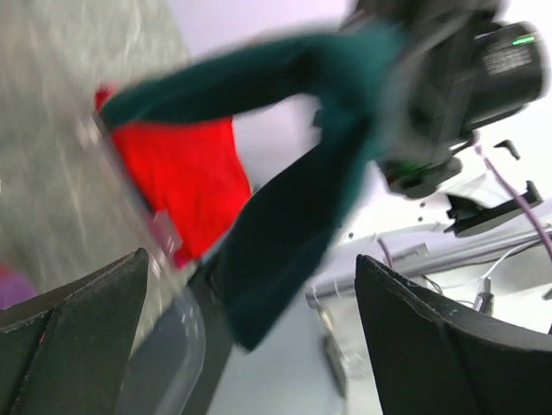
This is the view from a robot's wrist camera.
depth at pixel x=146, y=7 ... 63.6 centimeters
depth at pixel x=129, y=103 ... 12.0 centimeters
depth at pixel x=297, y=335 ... 76.0 centimeters
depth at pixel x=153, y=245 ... 43.1 centimeters
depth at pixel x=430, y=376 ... 8.0 centimeters
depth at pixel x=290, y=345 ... 70.4 centimeters
